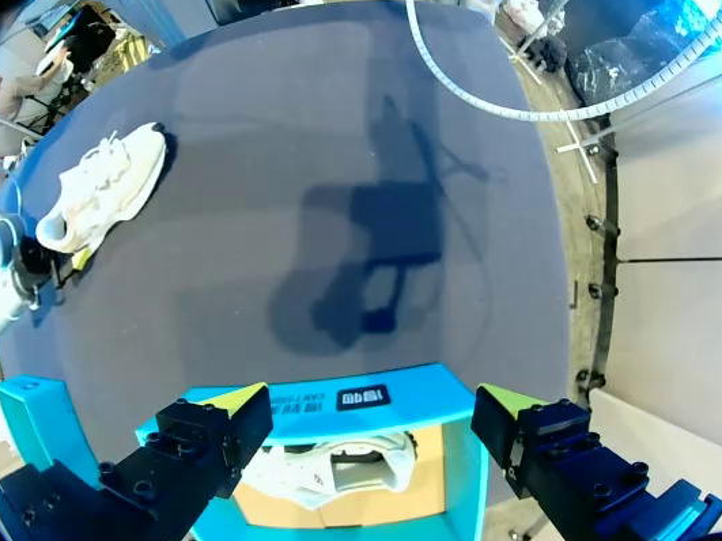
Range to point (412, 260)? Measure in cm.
36.1
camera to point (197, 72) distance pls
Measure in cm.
35.3
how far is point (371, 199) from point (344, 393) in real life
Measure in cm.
23.9
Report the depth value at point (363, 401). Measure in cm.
27.5
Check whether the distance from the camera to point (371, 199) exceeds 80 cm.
No
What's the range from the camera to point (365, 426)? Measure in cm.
22.5
